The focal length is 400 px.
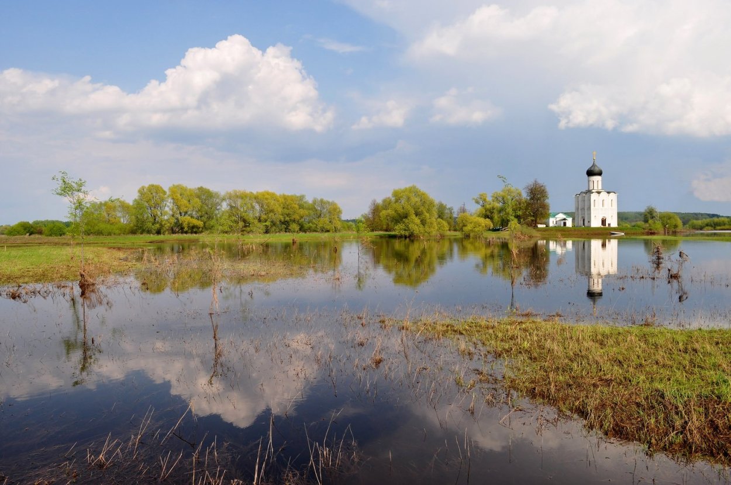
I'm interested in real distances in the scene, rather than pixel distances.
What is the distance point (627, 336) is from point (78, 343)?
64.0 feet

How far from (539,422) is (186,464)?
717 centimetres

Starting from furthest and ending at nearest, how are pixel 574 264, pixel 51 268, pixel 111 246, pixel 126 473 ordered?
pixel 111 246 → pixel 574 264 → pixel 51 268 → pixel 126 473

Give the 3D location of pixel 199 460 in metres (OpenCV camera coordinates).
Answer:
(-3.15, 4.12, 7.54)

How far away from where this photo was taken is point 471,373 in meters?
11.3

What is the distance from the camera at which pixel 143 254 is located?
171 feet

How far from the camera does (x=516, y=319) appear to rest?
17094 millimetres

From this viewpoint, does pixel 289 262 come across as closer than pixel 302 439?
No

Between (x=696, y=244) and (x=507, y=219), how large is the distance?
56.7 metres

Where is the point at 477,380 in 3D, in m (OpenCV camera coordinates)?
(3.04, 3.74, 10.80)

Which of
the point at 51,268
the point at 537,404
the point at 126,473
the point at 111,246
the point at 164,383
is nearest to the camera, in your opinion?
the point at 126,473

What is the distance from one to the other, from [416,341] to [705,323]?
1193 cm

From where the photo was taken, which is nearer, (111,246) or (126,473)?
(126,473)

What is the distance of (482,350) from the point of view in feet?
43.2

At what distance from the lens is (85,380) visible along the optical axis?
37.3ft

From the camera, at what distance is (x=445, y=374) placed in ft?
37.2

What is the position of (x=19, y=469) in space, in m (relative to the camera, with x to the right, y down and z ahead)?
(-6.25, 4.10, 7.20)

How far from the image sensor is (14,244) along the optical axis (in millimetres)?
62750

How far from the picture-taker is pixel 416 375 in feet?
37.2

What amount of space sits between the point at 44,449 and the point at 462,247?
201 feet

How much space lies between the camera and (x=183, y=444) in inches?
318

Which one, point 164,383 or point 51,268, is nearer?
point 164,383

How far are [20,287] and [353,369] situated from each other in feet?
81.9
